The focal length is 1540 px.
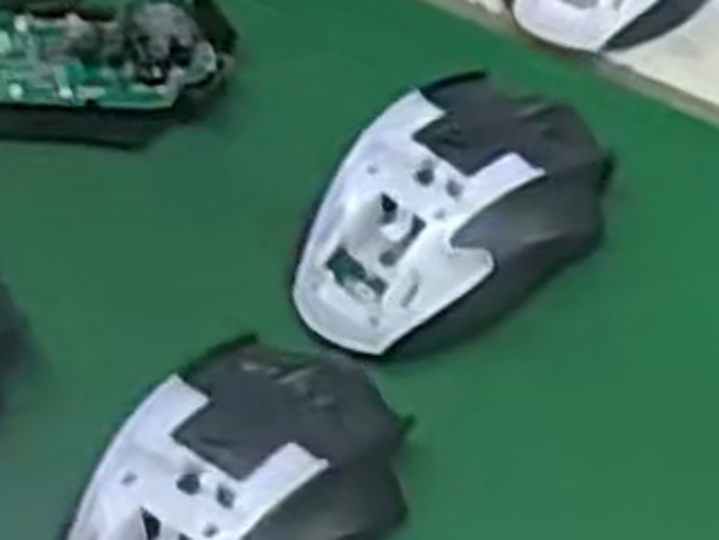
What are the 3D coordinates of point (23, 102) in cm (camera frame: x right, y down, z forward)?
(-11.5, -5.7, 54.4)

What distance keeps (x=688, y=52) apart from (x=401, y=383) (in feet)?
0.594

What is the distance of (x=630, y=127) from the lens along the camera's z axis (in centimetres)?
53.5

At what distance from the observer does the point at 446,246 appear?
0.467 m

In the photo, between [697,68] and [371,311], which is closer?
[371,311]

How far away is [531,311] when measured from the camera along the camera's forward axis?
495mm

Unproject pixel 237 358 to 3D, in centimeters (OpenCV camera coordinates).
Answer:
(-3.6, 2.6, 45.3)

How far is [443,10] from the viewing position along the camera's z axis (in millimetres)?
581

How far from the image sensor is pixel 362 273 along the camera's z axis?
0.482 meters

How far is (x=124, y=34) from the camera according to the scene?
563mm

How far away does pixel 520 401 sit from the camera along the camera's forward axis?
0.483 meters

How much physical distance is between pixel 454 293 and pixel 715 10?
186 mm

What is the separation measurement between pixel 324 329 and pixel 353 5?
16.5cm

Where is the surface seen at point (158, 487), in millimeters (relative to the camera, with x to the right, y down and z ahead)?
(-53, 58, 410)

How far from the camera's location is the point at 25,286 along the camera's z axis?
0.487 metres

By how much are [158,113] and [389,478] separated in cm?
17.6

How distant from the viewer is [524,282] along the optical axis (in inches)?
19.31

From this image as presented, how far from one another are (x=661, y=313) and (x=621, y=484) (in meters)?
0.060

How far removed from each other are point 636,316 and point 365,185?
0.332 feet
